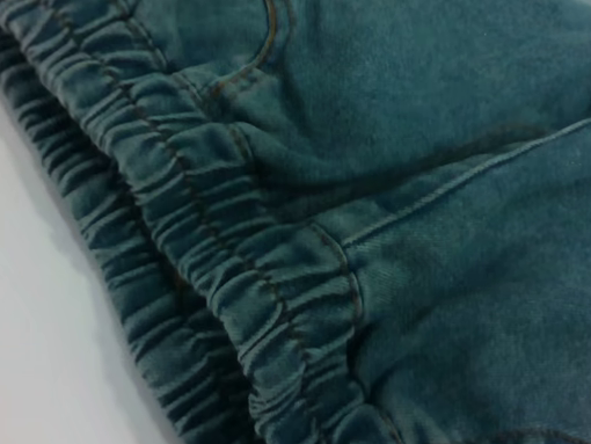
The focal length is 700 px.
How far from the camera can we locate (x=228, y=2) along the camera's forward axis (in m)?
0.28

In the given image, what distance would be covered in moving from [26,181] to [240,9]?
108 mm

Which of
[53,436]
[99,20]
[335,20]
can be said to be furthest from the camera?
[335,20]

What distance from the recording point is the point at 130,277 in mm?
216

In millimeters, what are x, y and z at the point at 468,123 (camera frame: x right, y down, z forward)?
(68, -39, 285)

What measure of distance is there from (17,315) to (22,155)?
0.181 ft

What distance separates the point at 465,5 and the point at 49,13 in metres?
0.19

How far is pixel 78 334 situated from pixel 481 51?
0.21m

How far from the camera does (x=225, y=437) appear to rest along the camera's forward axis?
19.9 cm

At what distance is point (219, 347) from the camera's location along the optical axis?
210 mm

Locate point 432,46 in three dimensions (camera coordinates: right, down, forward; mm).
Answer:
(58, -74, 304)

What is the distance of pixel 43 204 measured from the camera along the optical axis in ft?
0.73

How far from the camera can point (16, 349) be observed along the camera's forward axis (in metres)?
0.20

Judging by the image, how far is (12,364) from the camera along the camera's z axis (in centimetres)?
19.8

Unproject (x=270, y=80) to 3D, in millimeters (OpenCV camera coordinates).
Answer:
(-9, -53, 263)

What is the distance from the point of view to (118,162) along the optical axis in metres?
0.21

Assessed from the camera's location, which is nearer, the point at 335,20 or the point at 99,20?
the point at 99,20

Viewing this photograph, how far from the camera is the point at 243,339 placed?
19.5cm

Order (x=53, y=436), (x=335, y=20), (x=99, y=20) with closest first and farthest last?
1. (x=53, y=436)
2. (x=99, y=20)
3. (x=335, y=20)

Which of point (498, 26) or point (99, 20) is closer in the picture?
point (99, 20)

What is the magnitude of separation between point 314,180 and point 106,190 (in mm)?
70

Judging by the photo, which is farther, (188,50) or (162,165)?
(188,50)

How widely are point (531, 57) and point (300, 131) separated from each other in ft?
0.42
